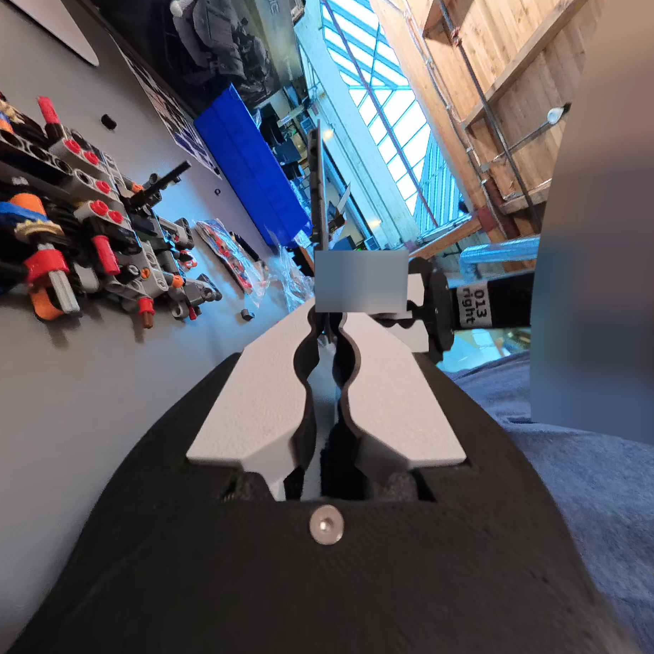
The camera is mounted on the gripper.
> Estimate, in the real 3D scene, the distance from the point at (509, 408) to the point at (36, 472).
32.9 cm
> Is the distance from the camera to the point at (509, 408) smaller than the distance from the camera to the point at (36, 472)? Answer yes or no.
no
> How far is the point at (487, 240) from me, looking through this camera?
436.7 cm
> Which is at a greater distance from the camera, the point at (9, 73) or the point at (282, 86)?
the point at (282, 86)
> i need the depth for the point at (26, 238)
10.1 cm
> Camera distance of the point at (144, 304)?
14.6 cm
